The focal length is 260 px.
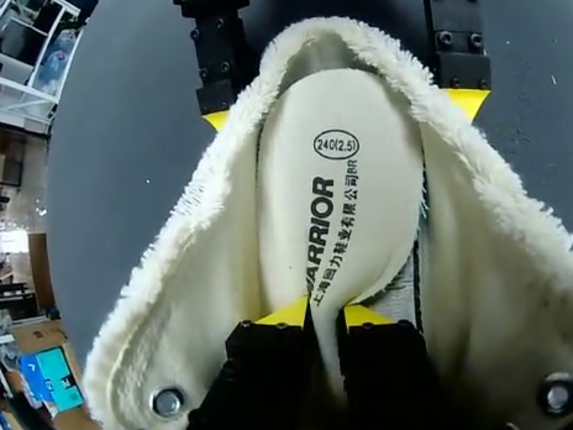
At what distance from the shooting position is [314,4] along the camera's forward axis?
0.402 ft

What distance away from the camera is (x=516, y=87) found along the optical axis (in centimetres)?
8.4

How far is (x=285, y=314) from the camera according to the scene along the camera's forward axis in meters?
0.09

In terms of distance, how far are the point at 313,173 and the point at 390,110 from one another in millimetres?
37

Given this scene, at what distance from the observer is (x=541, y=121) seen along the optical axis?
3.11 inches

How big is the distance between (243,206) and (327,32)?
70mm

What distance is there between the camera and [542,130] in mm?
79

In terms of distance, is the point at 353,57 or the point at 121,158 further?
the point at 121,158

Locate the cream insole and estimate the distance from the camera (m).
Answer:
[335, 200], 0.092 m

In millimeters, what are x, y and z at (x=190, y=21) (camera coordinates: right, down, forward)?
(-85, -154, 160)

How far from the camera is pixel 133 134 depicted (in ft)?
0.56

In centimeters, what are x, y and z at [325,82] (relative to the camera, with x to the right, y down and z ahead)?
(1.4, -5.1, 9.1)

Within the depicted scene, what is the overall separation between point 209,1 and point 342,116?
0.259ft

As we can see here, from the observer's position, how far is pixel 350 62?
87 millimetres

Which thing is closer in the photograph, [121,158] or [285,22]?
[285,22]

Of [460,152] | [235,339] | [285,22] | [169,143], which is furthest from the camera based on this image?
[169,143]

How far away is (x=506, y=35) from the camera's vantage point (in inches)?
3.23

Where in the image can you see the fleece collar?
(174, 311)

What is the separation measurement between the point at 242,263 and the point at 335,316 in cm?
4.0
